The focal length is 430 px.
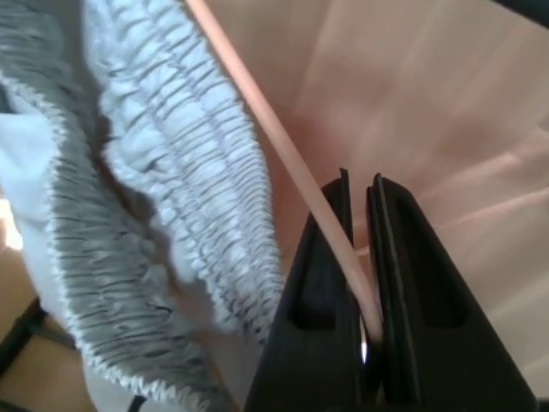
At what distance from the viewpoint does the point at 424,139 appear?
1.820ft

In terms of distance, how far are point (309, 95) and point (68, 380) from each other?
77.8cm

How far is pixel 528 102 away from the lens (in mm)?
461

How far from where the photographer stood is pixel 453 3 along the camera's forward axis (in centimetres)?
40.2

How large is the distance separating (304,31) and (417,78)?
14.0 centimetres

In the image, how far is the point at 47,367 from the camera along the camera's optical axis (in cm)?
93.6

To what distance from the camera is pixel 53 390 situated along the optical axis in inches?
36.13

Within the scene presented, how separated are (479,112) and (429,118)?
2.34 inches

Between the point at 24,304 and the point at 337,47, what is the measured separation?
0.876 metres

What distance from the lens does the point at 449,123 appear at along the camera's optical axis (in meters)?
0.522

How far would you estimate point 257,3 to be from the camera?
478 millimetres

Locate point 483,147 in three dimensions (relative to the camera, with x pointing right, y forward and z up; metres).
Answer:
(0.271, 0.532, 0.076)

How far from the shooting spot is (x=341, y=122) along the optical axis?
0.576 m

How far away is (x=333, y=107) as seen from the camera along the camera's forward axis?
56.2 cm

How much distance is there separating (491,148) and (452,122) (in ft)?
0.218

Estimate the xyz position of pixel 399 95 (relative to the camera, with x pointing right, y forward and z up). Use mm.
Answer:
(152, 514, 135)

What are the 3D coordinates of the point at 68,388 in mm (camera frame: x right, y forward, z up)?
(-414, 925, -371)
